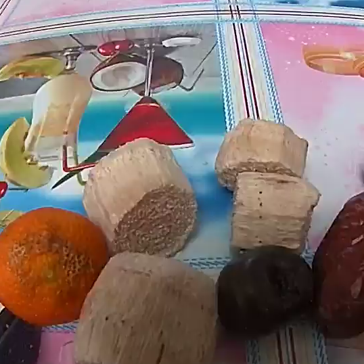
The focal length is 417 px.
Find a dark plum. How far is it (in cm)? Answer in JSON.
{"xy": [264, 290], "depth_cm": 9.7}
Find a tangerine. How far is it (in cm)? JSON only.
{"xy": [47, 266], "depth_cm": 9.9}
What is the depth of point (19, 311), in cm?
9.8
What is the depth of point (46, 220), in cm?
10.8
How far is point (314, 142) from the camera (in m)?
0.15
